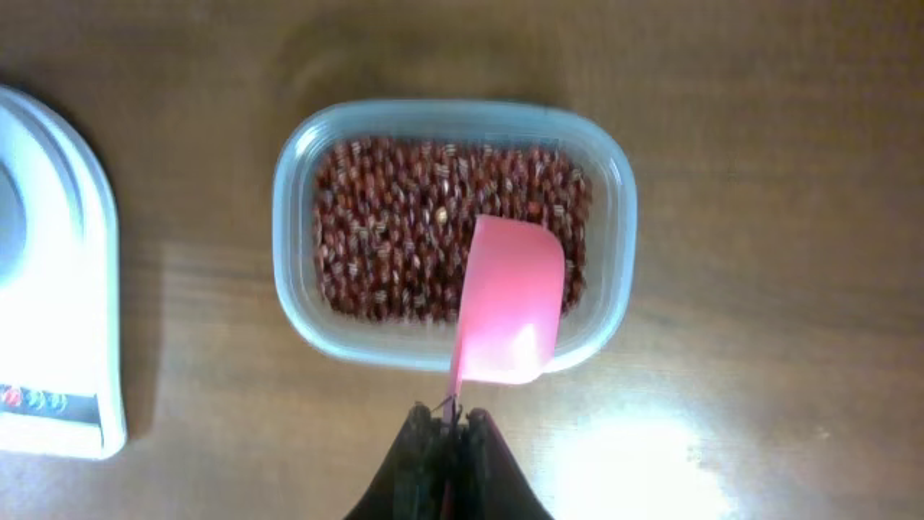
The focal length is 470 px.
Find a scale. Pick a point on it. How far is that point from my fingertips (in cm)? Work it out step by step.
Where the fingertips would meet: at (457, 431), depth: about 9.5 cm
Scale: at (62, 418), depth: about 29.3 cm
Forward = object depth - fingertip depth = 29.3 - 9.5 = 19.8 cm
Right of the fingertips: about -24.9 cm
Down from the fingertips: about 6.5 cm
Total distance = sqrt(forward^2 + right^2 + down^2) = sqrt(19.8^2 + (-24.9)^2 + 6.5^2) = 32.5 cm
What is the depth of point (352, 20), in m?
0.271
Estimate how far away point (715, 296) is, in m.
0.278
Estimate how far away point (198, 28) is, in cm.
27.7
